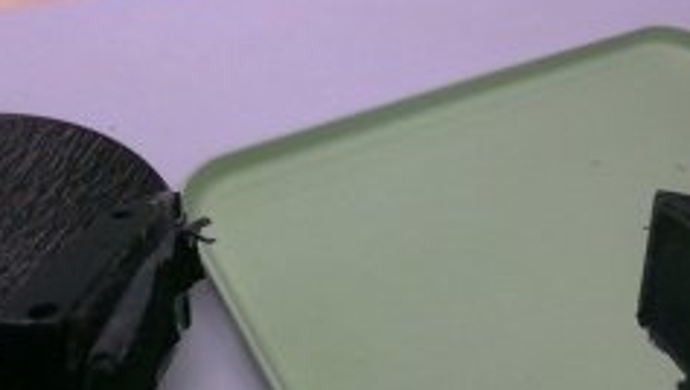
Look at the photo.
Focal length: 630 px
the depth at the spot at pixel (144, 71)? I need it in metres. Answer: The spot at pixel (144, 71) appears at a camera distance of 0.397 m.
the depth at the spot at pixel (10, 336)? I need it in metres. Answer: The spot at pixel (10, 336) appears at a camera distance of 0.065 m.
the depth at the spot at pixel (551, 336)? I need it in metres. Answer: The spot at pixel (551, 336) appears at a camera distance of 0.261 m.
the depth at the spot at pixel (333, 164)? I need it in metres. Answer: The spot at pixel (333, 164) appears at a camera distance of 0.334 m.
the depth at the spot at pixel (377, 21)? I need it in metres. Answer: The spot at pixel (377, 21) appears at a camera distance of 0.465 m.
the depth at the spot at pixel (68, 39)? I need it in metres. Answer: The spot at pixel (68, 39) appears at a camera distance of 0.418 m.
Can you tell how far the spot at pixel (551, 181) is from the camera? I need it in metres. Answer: Measured from the camera, the spot at pixel (551, 181) is 0.334 m away.
